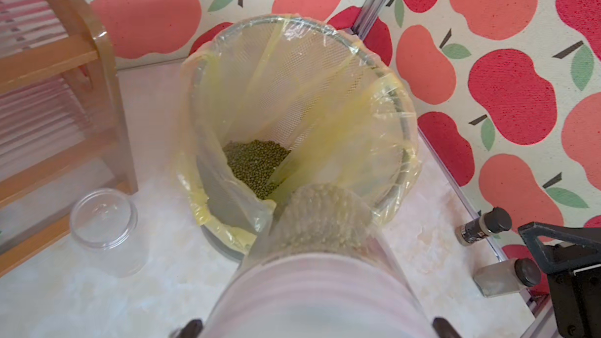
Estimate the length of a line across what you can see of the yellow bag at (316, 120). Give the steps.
Actual span ≈ 24.6 cm
Opposite edges: (181, 149), (411, 101)
Apparent span = √((411 − 181)² + (149 − 101)²) = 235 px
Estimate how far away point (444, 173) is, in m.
0.785
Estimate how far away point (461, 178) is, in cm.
79.3
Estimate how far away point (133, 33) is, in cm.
55.5
